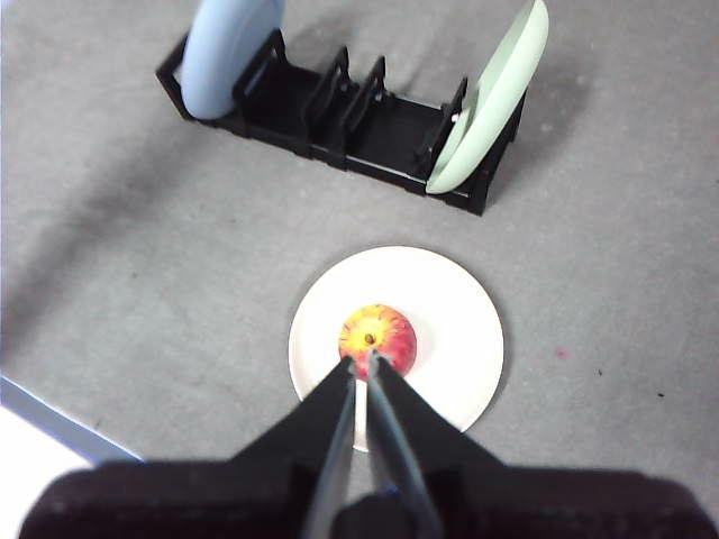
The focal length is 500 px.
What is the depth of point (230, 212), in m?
0.59
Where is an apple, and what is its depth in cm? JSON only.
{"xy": [378, 326], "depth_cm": 44.9}
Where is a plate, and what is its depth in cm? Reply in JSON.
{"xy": [451, 311], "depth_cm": 51.0}
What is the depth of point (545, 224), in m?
0.54
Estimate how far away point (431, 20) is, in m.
0.68
